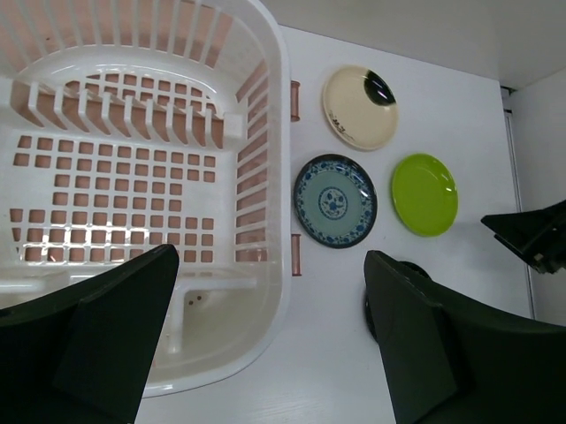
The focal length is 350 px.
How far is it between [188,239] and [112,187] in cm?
11.3

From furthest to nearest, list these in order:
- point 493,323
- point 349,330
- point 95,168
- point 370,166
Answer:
point 370,166
point 349,330
point 95,168
point 493,323

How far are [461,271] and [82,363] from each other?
2.226 feet

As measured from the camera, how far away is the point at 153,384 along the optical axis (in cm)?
27.8

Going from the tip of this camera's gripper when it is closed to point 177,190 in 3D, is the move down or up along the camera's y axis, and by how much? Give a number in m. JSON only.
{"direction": "up", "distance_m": 0.049}

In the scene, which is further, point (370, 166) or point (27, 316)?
point (370, 166)

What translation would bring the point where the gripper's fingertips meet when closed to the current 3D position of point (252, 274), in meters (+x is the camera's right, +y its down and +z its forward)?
(-0.028, 0.050, 0.243)

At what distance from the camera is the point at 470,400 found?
2.70 inches

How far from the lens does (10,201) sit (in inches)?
15.21

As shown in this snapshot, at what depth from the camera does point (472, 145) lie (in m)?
0.704

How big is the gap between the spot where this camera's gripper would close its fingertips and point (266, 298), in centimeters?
21.3

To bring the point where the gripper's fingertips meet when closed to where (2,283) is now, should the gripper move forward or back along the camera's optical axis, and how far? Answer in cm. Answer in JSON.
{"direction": "forward", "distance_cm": 14.8}

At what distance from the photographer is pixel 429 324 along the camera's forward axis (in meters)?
0.083

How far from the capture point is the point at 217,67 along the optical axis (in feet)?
1.542

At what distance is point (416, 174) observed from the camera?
2.066 ft

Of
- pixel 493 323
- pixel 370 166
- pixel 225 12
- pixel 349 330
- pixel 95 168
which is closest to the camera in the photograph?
pixel 493 323

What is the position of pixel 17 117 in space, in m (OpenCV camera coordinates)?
(-0.296, -0.109, 0.383)

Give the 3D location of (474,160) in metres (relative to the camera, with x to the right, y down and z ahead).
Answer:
(0.388, -0.111, 0.699)

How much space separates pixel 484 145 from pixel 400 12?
33.6 cm

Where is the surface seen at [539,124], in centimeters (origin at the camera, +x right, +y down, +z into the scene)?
(56.7, -19.9, 75.8)

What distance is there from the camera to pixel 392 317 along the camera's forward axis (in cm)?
11.1

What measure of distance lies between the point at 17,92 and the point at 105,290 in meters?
0.401

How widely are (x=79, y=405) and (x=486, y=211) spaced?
2.505 ft

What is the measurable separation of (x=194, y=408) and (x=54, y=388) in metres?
0.428

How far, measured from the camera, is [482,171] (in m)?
0.703

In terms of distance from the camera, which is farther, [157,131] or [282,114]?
[157,131]

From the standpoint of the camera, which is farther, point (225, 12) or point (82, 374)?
point (225, 12)
